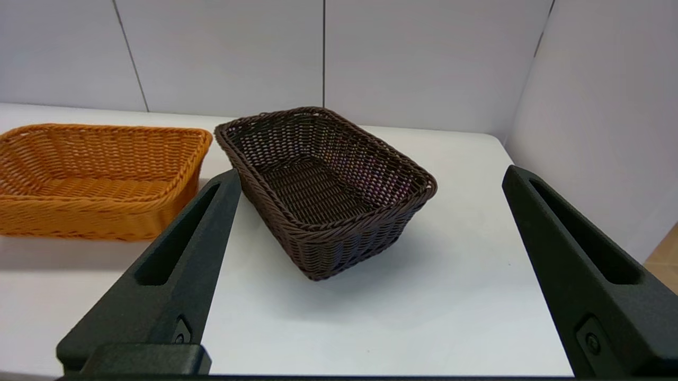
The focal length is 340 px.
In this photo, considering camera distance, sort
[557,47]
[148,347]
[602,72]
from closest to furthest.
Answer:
[148,347]
[602,72]
[557,47]

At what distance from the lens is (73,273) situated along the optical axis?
379 millimetres

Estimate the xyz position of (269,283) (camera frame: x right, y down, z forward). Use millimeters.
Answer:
(-77, 101, 371)

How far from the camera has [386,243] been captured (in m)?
0.399

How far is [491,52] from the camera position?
2.088 feet

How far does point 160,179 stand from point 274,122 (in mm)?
191

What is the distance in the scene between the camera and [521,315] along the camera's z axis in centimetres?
34.4

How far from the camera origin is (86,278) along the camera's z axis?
375 millimetres

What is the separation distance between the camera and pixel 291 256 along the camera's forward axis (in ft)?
1.260

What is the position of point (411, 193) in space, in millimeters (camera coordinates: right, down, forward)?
(75, 4, 359)

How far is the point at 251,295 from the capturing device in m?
0.358

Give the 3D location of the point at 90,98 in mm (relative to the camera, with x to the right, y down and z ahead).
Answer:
(-542, -199, 737)

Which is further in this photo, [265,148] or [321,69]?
[321,69]

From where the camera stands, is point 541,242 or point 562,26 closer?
point 541,242

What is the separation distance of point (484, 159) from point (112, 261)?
57.5cm

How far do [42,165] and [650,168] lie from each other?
0.778 meters

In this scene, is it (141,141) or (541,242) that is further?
(141,141)

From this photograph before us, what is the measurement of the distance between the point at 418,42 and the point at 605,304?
2.092 ft

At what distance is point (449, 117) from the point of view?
721 mm

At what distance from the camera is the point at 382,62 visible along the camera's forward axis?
660mm

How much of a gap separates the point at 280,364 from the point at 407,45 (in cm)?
56.9

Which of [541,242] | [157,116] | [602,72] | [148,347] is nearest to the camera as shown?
[148,347]

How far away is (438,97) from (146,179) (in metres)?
0.552
